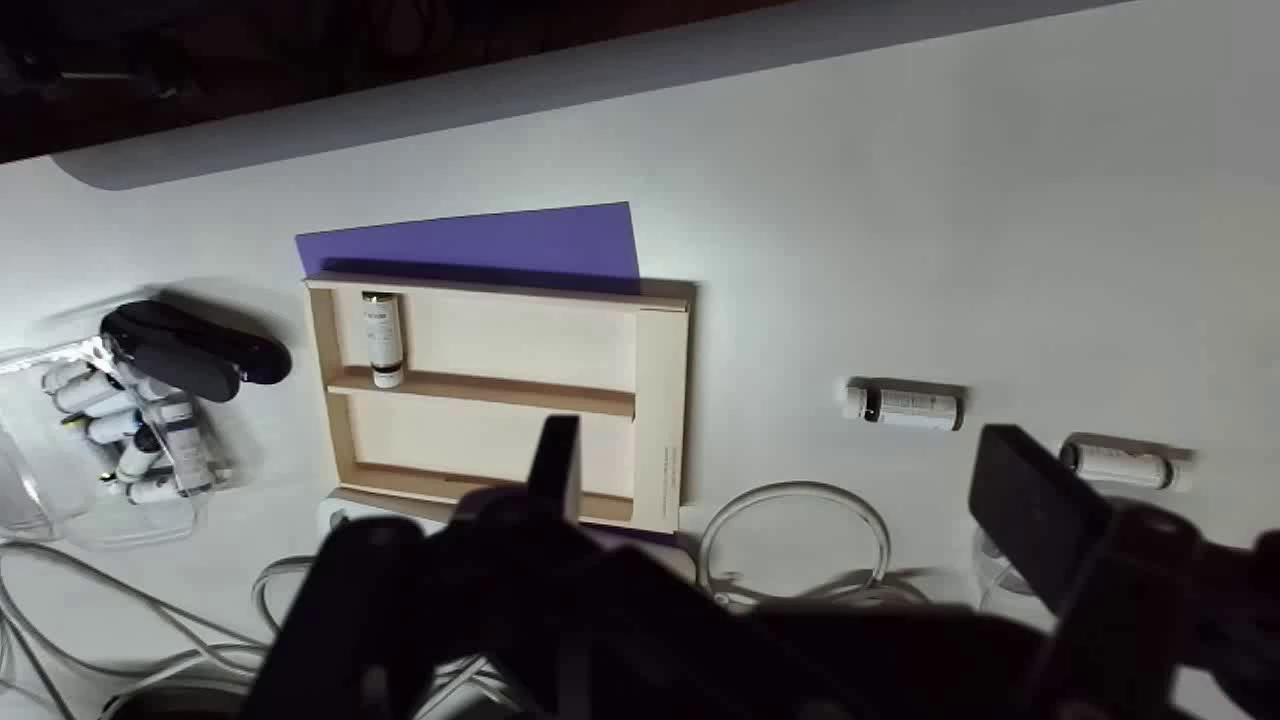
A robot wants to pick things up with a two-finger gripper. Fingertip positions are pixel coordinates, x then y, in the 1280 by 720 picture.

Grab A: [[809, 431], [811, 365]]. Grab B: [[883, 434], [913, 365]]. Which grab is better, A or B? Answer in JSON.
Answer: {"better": "B", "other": "misses"}

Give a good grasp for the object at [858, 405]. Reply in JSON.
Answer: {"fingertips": [[898, 428], [907, 375]]}

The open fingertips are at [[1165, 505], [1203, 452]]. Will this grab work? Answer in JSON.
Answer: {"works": false, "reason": "slips"}

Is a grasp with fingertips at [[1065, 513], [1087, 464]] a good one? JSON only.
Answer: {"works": false, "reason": "finger_hits_object"}

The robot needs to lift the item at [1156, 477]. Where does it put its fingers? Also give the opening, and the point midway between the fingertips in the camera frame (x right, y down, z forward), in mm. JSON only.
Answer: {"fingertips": [[1112, 486], [1143, 435]], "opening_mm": 43, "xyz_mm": [336, 68, 512]}

